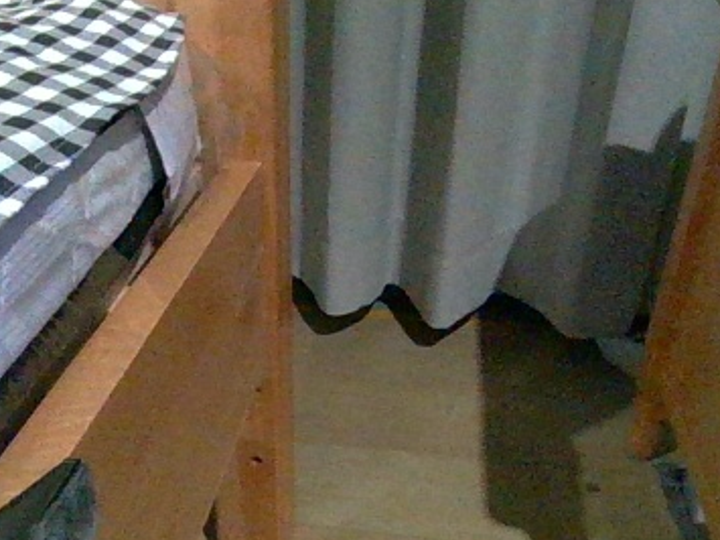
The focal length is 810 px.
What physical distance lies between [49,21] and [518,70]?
2.044ft

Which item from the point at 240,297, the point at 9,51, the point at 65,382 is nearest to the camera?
the point at 65,382

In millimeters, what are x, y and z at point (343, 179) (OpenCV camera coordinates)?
(-20, -106, 973)

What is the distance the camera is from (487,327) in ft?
3.693

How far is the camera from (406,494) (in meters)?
0.819

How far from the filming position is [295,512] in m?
0.779

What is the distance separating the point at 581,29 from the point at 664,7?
106 mm

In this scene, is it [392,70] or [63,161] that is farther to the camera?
[392,70]

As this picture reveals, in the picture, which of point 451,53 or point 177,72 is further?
point 451,53

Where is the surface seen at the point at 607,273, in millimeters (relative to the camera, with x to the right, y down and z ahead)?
(309, 5, 1020)

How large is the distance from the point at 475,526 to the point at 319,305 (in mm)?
406

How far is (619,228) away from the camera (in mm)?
985

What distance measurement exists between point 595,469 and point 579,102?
425 millimetres

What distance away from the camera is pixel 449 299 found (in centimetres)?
105.7

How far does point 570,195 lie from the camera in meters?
1.010

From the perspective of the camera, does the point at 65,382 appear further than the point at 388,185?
No

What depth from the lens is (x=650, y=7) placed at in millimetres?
853

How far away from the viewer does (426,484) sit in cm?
83.3

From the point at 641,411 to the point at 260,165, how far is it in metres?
0.560

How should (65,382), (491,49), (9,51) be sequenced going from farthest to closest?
1. (491,49)
2. (9,51)
3. (65,382)

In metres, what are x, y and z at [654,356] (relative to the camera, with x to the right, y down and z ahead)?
(0.304, 0.090, 0.839)

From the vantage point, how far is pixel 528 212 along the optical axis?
1.050m

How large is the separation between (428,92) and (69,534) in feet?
2.975
